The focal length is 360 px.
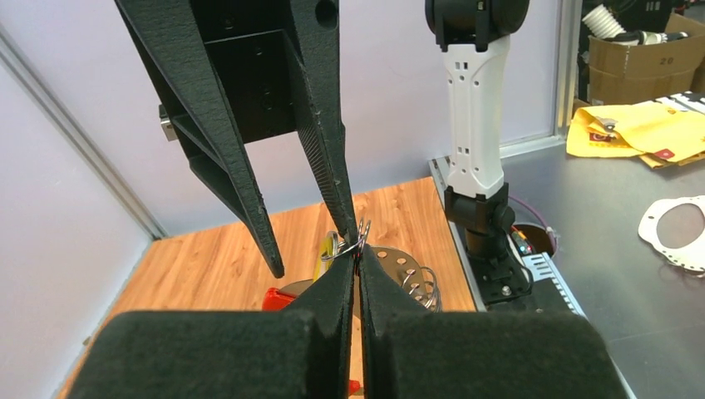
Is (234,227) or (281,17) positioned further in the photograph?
(234,227)

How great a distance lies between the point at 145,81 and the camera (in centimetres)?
72.0

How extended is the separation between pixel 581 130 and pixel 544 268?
1.263ft

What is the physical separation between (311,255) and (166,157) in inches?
16.77

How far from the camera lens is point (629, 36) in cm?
145.4

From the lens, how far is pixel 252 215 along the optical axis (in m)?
0.12

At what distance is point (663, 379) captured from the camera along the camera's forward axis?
0.39 metres

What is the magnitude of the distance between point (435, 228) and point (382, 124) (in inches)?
10.50

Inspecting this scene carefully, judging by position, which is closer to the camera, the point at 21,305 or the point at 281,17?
the point at 281,17

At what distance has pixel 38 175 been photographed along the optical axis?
68.6cm

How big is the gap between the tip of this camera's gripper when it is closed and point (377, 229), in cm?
56.2

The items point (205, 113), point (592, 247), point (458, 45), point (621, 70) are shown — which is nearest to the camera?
point (205, 113)

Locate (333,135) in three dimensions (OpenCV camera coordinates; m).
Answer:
(-0.009, -0.023, 0.123)

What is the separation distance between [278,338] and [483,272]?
564mm

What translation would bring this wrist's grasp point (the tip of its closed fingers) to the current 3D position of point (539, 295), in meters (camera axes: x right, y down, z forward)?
(0.256, 0.112, 0.355)

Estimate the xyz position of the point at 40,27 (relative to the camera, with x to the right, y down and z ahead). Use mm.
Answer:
(-588, -325, 656)

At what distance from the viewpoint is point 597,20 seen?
1.55 meters

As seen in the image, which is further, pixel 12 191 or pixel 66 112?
pixel 66 112

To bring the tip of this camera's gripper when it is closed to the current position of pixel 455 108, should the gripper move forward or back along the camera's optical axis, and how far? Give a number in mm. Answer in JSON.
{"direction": "forward", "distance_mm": 281}

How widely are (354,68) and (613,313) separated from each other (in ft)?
1.94

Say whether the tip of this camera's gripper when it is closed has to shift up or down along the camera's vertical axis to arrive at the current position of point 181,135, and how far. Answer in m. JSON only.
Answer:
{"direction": "up", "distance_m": 0.047}

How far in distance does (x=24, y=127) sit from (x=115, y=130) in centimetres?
14.6

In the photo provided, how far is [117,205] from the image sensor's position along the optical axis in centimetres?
85.2

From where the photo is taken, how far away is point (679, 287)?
0.46 meters

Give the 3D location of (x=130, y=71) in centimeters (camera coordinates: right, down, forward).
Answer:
(-45.5, -26.2, 70.9)

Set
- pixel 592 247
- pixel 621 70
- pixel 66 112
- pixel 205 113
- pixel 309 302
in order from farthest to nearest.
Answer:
pixel 621 70, pixel 66 112, pixel 592 247, pixel 205 113, pixel 309 302

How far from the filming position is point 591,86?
167.2 cm
